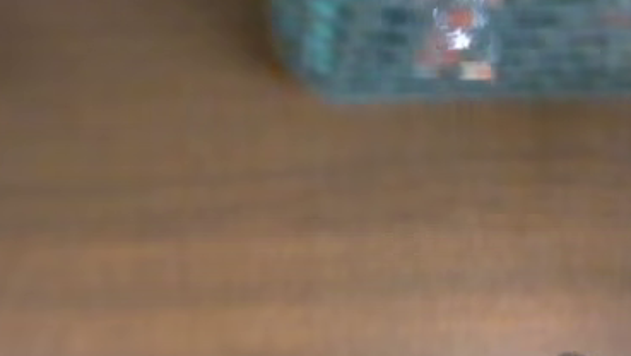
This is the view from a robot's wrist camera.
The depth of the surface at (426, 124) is 0.424 m.
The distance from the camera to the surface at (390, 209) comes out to 0.401 m.
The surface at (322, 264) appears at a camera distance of 0.383 m.
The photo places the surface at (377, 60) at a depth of 0.332 m.
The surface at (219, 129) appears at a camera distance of 0.404 m.
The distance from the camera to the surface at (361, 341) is 0.371 m.
